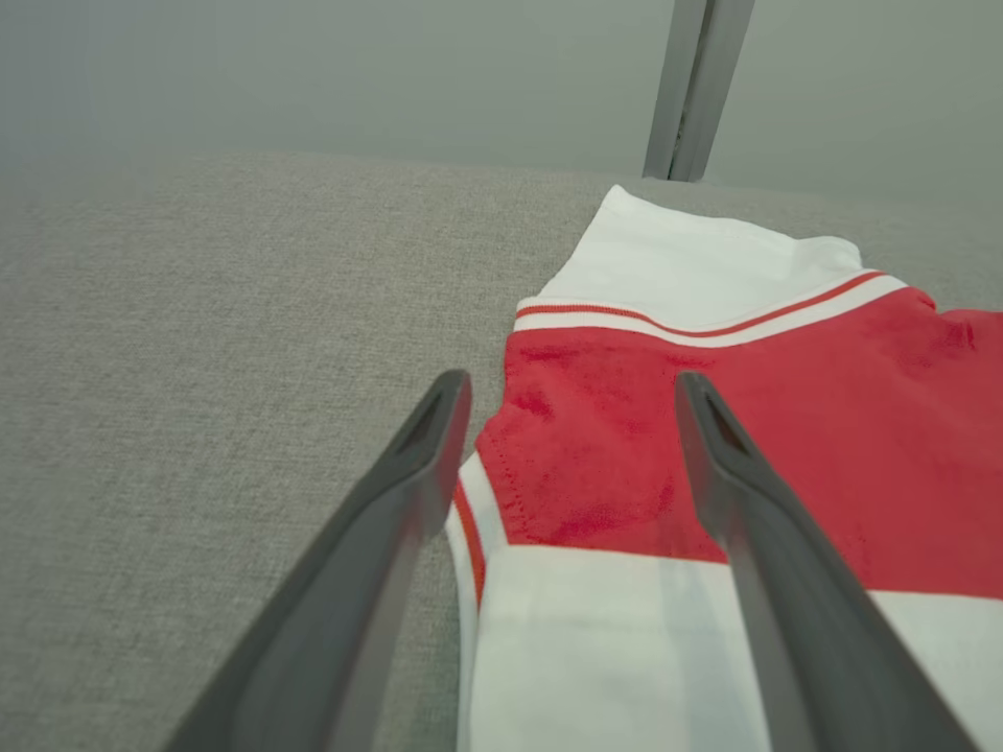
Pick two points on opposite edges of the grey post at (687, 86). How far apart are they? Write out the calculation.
Actual size ≈ 7.7 cm
Edge pixels: (661, 81), (727, 94)
Apparent size = √((727 − 661)² + (94 − 81)²) = 67 px
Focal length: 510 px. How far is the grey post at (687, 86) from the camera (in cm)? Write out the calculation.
Distance from the camera = focal length × actual size ÷ apparent size = 510 × 7.7 ÷ 67 = 58.6 cm
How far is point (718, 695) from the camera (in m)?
0.115
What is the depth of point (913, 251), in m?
0.267
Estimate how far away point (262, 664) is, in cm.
5.3
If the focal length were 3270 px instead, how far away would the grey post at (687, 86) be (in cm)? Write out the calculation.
Distance from the camera = focal length × actual size ÷ apparent size = 3270 × 7.7 ÷ 67 = 375.8 cm
